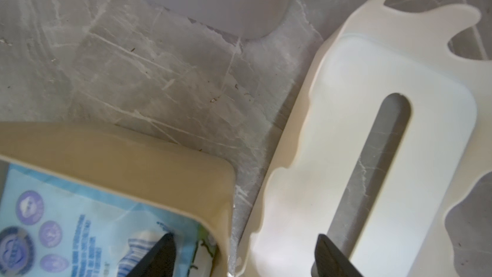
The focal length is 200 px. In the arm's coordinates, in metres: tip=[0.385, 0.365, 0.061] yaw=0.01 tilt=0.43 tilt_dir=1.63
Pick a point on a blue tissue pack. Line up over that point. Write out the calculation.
Blue tissue pack: at (74, 228)
Spot straight below the gripper: (243, 200)
Gap right in the picture ≈ -0.078 m
Gap up in the picture ≈ 0.007 m (measured in the arm's xy plane; from this camera angle, the point appears below the landing spot)
Picture right, in the arm's axes = (cos(yaw), sin(yaw)) = (cos(0.01), sin(0.01)) = (1.000, 0.010)
Picture up, in the arm's axes = (-sin(yaw), cos(yaw)) = (-0.010, 1.000)
Move = gap right · picture right + gap up · picture up = -0.078 · (1.000, 0.010) + 0.007 · (-0.010, 1.000) = (-0.078, 0.006) m
New position = tip + move = (0.385, 0.365) + (-0.078, 0.006) = (0.307, 0.371) m
Length of the move = √((-0.078)² + 0.006²) = 0.078 m
Lined up before moving (within 0.02 m)? 0.078 ≥ 0.02, so no
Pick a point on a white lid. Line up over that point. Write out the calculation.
White lid: at (335, 136)
Spot straight below the gripper: (243, 200)
Gap right in the picture ≈ 0.066 m
Gap up in the picture ≈ 0.045 m
Picture right, in the arm's axes = (cos(yaw), sin(yaw)) = (cos(0.01), sin(0.01)) = (1.000, 0.010)
Picture up, in the arm's axes = (-sin(yaw), cos(yaw)) = (-0.010, 1.000)
Move = gap right · picture right + gap up · picture up = 0.066 · (1.000, 0.010) + 0.045 · (-0.010, 1.000) = (0.066, 0.046) m
New position = tip + move = (0.385, 0.365) + (0.066, 0.046) = (0.451, 0.411) m
Length of the move = √(0.066² + 0.046²) = 0.080 m
Lined up before moving (within 0.02 m)? 0.080 ≥ 0.02, so no
